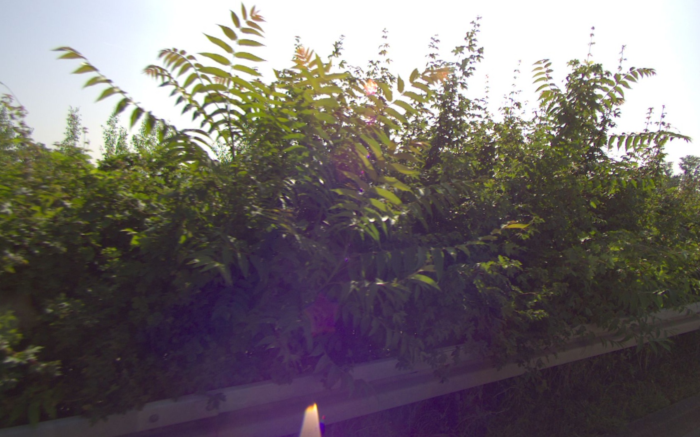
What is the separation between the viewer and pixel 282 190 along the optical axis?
1837mm

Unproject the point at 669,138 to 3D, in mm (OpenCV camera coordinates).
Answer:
(2234, -536, 2838)

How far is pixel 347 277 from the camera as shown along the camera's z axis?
2120 mm

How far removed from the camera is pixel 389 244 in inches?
69.1

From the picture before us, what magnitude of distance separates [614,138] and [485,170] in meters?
0.93

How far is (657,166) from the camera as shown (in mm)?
3681

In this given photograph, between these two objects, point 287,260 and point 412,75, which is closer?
point 287,260

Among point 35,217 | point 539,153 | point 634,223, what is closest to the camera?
point 35,217

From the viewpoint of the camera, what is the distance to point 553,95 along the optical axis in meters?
2.89

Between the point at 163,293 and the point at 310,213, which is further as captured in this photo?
the point at 310,213

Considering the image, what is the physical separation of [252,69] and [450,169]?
125 centimetres

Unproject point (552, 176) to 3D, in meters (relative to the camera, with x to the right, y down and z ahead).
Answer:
(1.39, -0.28, 2.80)

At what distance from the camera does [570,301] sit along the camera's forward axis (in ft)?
8.15

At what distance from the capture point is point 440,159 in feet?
6.88

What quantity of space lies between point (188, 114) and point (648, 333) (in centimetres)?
337

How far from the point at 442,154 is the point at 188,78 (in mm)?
1276

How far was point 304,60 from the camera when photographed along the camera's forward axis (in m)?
1.68

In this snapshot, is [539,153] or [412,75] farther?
[539,153]

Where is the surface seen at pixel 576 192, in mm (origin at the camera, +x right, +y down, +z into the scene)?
(1441, -159, 2575)

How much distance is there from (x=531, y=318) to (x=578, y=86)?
1.62m

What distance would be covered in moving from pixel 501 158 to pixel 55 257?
2850 millimetres

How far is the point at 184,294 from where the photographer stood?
2.00 metres

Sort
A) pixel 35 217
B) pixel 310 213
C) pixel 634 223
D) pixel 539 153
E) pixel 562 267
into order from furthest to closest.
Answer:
pixel 634 223
pixel 539 153
pixel 562 267
pixel 310 213
pixel 35 217
